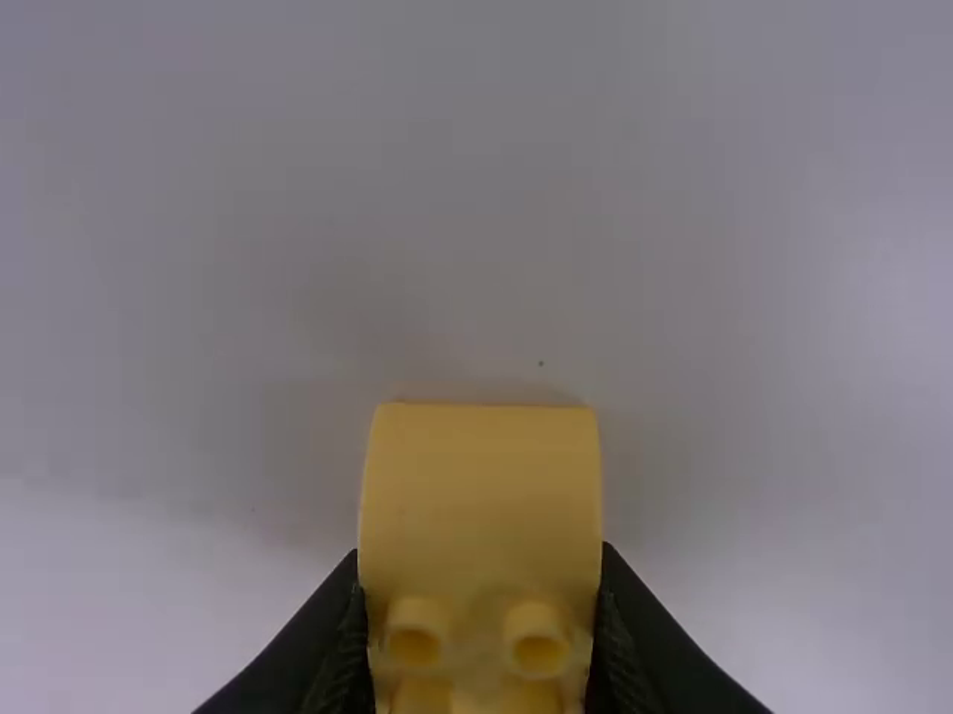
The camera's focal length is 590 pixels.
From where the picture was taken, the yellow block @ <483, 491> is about 8 cm away.
